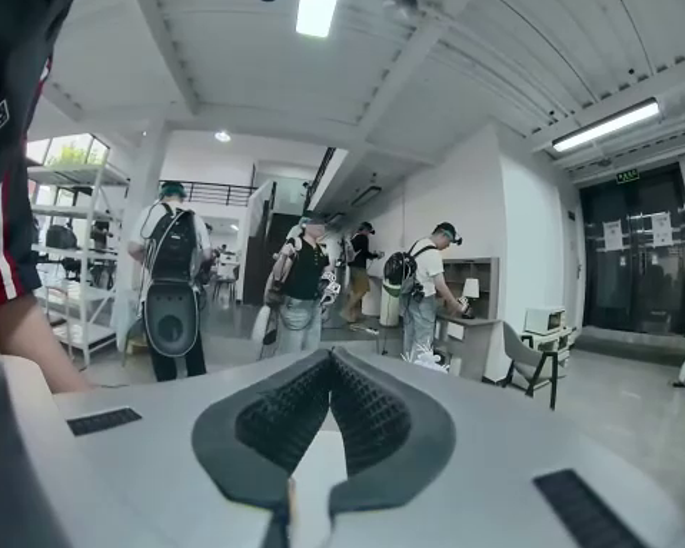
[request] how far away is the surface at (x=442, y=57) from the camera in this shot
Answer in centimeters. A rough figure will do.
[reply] That's 133 centimeters.
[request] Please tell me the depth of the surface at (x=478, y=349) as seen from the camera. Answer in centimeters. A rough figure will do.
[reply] About 207 centimeters from the camera.
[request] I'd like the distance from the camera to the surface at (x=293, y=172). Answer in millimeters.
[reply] Around 5014 millimeters.
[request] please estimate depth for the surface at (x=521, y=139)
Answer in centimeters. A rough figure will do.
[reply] Around 222 centimeters.
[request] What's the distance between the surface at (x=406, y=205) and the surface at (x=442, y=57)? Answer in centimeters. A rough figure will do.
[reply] They're about 282 centimeters apart.
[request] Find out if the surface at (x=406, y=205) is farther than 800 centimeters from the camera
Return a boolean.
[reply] False
